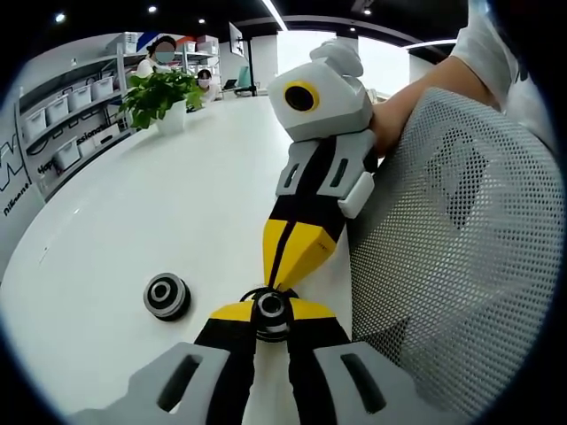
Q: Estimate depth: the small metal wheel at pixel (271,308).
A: 12.7 centimeters
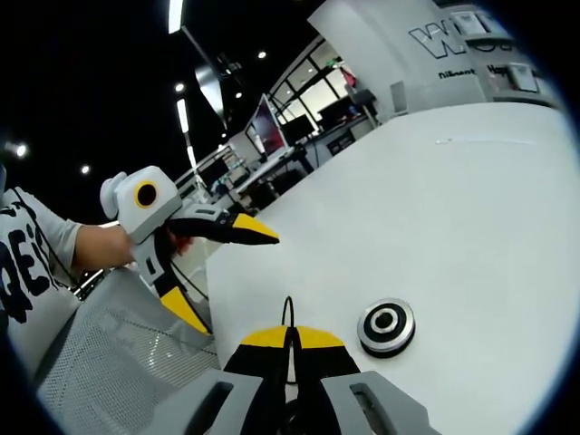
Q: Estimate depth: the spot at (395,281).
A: 15.3 centimeters
